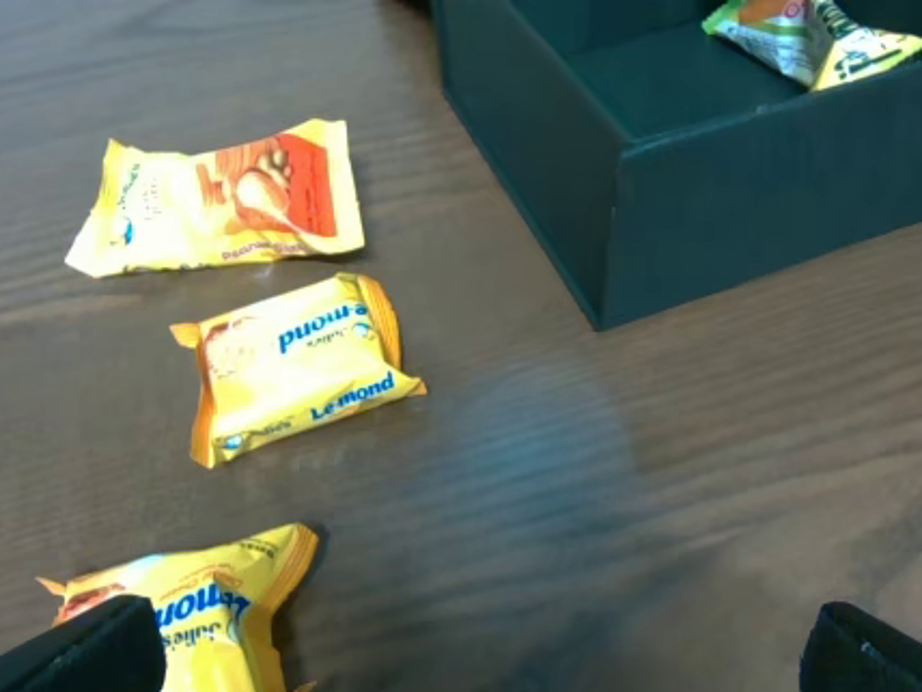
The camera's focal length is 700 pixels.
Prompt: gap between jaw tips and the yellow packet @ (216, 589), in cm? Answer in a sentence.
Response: From the end effector fingertips to the yellow packet @ (216, 589) it is 11.7 cm.

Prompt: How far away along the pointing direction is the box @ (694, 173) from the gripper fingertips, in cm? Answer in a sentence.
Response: The gripper's remaining advance to be level with the box @ (694, 173) is 14.8 cm.

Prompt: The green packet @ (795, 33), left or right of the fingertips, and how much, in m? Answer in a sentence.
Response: Laterally, the green packet @ (795, 33) lies away from the gripper tips by 0.152 m right.

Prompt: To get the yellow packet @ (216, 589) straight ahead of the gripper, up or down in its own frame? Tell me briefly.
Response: It's down in the gripper's frame.

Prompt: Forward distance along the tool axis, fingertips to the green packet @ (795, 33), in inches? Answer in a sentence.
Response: The fingertips would come level with the green packet @ (795, 33) after a forward move of 11.8 in.

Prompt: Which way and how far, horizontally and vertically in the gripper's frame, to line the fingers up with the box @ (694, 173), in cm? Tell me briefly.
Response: You'd move 6.6 cm right and 3.8 cm up.

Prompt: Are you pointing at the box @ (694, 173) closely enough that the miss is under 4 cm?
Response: No

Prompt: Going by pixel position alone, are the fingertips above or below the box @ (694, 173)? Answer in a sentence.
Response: In the picture, the fingertips are below the box @ (694, 173).

